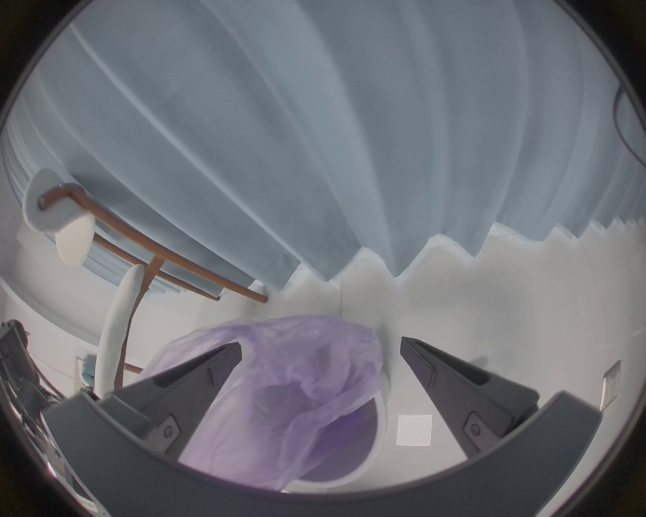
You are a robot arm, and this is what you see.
[request] I'd like the distance from the camera to the spot at (172, 315).
(A) 259 millimeters
(B) 956 millimeters
(C) 1837 millimeters
(D) 498 millimeters
[reply] (B) 956 millimeters
[request] Can you tell how far the spot at (386, 180) is from the camera?
(A) 137 millimeters
(B) 214 millimeters
(C) 87 millimeters
(D) 335 millimeters
[reply] (B) 214 millimeters
[request] How far into the scene is the spot at (394, 162), counting from the camera?
(A) 106 millimeters
(B) 206 millimeters
(C) 54 millimeters
[reply] (B) 206 millimeters
[request] How far away from the viewer does the spot at (393, 245) sit?
(A) 619 millimeters
(B) 1204 millimeters
(C) 319 millimeters
[reply] (C) 319 millimeters
[request] How far off is the spot at (164, 293) from whoever took this picture?
(A) 483 millimeters
(B) 1202 millimeters
(C) 762 millimeters
[reply] (B) 1202 millimeters
[request] Tell me the distance from the viewpoint to the spot at (399, 365).
(A) 1357 millimeters
(B) 860 millimeters
(C) 544 millimeters
(D) 345 millimeters
[reply] (D) 345 millimeters
[request] Estimate the true distance between the spot at (164, 293) and the spot at (399, 365).
(A) 230 millimeters
(B) 1796 millimeters
(C) 905 millimeters
(D) 456 millimeters
[reply] (B) 1796 millimeters
